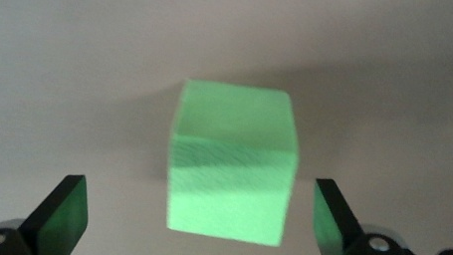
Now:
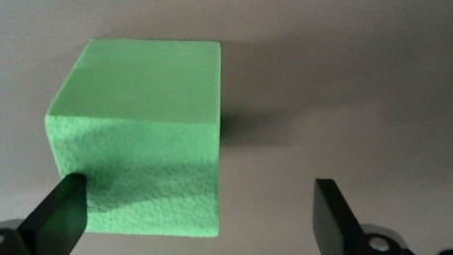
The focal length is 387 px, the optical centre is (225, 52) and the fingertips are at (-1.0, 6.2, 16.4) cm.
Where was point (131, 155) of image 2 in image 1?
[228, 171]
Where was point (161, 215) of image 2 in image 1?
[238, 222]
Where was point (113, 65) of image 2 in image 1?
[210, 101]
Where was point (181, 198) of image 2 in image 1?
[257, 210]
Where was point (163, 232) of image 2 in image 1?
[236, 237]
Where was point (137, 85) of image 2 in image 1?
[233, 119]
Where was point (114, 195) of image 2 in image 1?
[207, 202]
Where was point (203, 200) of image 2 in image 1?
[274, 213]
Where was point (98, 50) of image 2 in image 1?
[196, 88]
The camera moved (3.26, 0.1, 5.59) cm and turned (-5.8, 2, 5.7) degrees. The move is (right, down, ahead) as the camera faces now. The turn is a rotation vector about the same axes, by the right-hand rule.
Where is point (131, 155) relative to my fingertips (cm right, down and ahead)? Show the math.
Match in image 1: (228, 171)
Lens distortion: small
With the camera's turn undone = (228, 171) rotated by (5.8, -2, -5.7) degrees = (224, 129)
Parallax in x = 224 − 131 = 93 px
Pixels from centre = 224 − 225 = -1 px
Depth = (focal length × move right − pixels from centre × move ahead) ÷ parallax = (387 × 3.26 − (-1) × 5.59) ÷ 93 = (1261.62 − (-5.59)) ÷ 93 = 1267.21 ÷ 93 = 13.6 cm
Right of the camera = (x − centre x) × depth ÷ focal length = (131 − 225) × 13.6 ÷ 387 = -3.3 cm
Down from the camera = (y − centre y) × depth ÷ focal length = (155 − 52) × 13.6 ÷ 387 = 3.6 cm
Offset = (right, down, depth) − fingertips = (-3.3, 3.6, 13.6) − (-1.0, 6.2, 16.4) = (-2.3, -2.6, -2.8) cm
Would closing now pinch that exact spot? no
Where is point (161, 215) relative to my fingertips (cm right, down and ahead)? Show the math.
Match in image 1: (238, 222)
Lens distortion: small
With the camera's turn undone = (238, 222) rotated by (5.8, -2, -5.7) degrees = (239, 176)
Parallax in x = 239 − 161 = 78 px
Pixels from centre = 239 − 225 = 14 px
Depth = (focal length × move right − pixels from centre × move ahead) ÷ parallax = (387 × 3.26 − 14 × 5.59) ÷ 78 = (1261.62 − 78.26) ÷ 78 = 1183.36 ÷ 78 = 15.2 cm
Right of the camera = (x − centre x) × depth ÷ focal length = (161 − 225) × 15.2 ÷ 387 = -2.5 cm
Down from the camera = (y − centre y) × depth ÷ focal length = (215 − 52) × 15.2 ÷ 387 = 6.4 cm
Offset = (right, down, depth) − fingertips = (-2.5, 6.4, 15.2) − (-1.0, 6.2, 16.4) = (-1.5, 0.2, -1.2) cm
Would closing now pinch that exact spot? yes
